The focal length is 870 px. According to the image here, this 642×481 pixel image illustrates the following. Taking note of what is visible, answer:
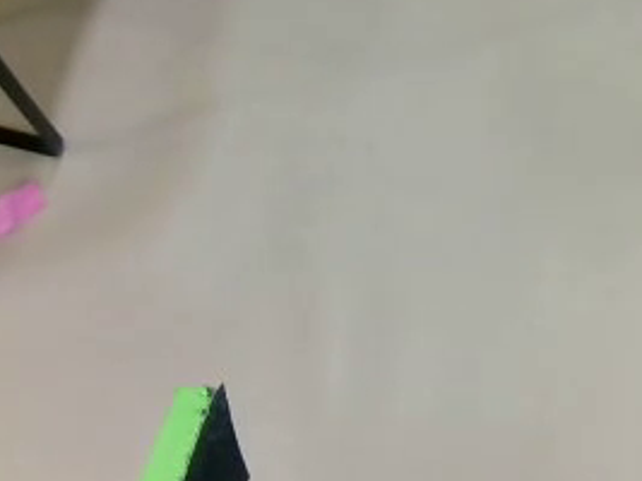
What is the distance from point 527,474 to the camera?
0.47 m

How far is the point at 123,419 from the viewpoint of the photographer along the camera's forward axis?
0.48 m

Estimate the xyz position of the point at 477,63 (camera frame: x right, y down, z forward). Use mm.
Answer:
(97, -110, 533)

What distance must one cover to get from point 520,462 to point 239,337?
0.17 metres

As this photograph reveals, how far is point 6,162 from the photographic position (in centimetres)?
52.5

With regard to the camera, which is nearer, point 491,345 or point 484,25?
point 491,345

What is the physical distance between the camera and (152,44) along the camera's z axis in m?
0.54

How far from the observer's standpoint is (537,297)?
49.4 centimetres

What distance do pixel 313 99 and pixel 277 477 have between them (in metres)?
0.23

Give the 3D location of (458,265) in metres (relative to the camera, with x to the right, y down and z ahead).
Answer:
(0.079, 0.015, 0.500)

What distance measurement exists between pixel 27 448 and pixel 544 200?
0.34m

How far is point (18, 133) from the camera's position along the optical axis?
1.724 feet

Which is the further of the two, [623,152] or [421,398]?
[623,152]

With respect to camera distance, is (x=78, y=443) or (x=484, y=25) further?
(x=484, y=25)

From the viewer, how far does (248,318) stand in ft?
1.63

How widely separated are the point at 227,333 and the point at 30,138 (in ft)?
0.57

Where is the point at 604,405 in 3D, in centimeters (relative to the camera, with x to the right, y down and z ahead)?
(15.9, 9.7, 47.6)

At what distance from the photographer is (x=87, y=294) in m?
0.50

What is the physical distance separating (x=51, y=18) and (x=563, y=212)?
1.154ft

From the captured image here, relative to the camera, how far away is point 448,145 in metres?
0.52

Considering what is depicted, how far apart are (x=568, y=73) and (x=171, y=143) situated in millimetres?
251
